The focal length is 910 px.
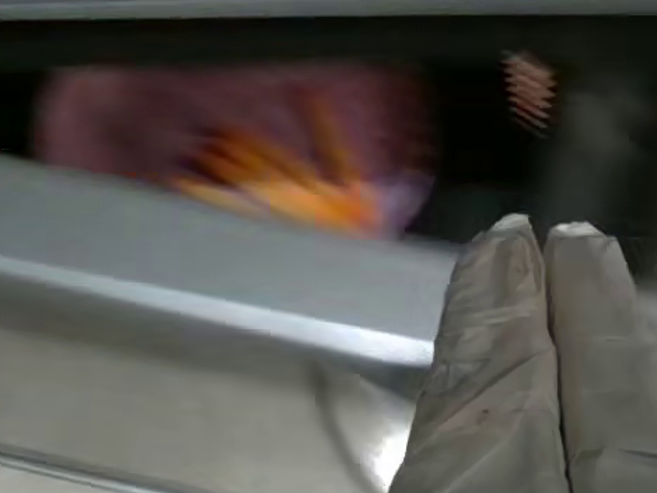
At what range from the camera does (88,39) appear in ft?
0.911

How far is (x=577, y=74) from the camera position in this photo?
0.883 feet

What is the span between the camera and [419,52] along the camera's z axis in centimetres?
26.8

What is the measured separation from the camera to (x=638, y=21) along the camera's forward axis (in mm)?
266

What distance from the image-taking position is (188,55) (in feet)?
0.901

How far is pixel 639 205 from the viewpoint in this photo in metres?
0.326

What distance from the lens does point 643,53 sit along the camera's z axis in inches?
10.36
